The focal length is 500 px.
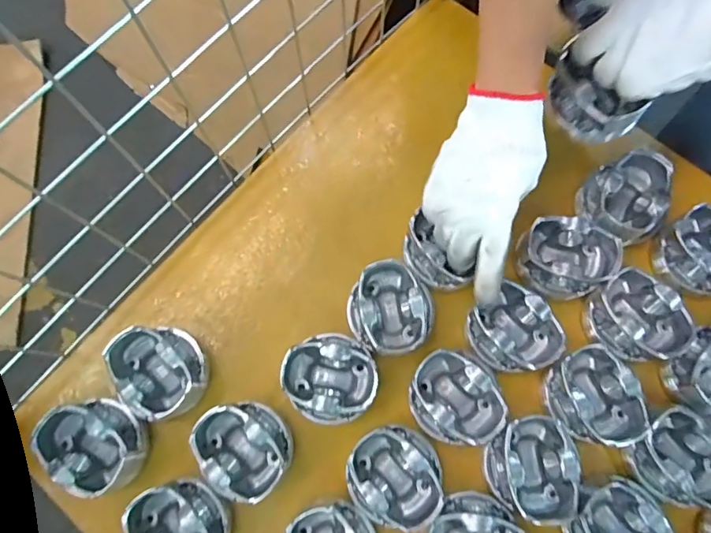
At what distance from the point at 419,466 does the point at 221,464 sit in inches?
6.41

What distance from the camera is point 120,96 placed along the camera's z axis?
0.903 meters

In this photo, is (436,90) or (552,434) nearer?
(552,434)

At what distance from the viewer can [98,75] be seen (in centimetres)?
87.1

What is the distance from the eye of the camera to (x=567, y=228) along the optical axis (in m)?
0.451

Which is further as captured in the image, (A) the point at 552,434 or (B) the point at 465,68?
(B) the point at 465,68

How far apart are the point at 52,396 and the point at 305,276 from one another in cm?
26.3

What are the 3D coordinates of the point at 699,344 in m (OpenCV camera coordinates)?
(0.293, 0.067, 0.424)

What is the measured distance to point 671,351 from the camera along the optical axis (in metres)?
0.429

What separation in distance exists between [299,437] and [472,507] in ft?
0.535

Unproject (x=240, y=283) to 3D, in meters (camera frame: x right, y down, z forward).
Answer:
(-0.120, 0.018, 0.519)

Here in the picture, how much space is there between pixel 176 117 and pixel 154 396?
572mm

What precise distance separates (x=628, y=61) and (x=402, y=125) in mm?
234

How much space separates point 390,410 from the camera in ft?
1.535

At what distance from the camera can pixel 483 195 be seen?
1.295ft

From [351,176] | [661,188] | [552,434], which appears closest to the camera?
[552,434]

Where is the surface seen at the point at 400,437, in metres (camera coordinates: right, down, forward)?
(0.038, 0.146, 0.426)

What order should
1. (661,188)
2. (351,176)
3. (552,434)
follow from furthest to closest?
(351,176)
(661,188)
(552,434)

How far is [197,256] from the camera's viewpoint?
1.672 feet

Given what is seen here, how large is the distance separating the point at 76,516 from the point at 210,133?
24.02 inches

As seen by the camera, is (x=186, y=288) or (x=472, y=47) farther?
(x=472, y=47)

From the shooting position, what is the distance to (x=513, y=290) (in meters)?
0.441

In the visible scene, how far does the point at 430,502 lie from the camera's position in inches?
16.47
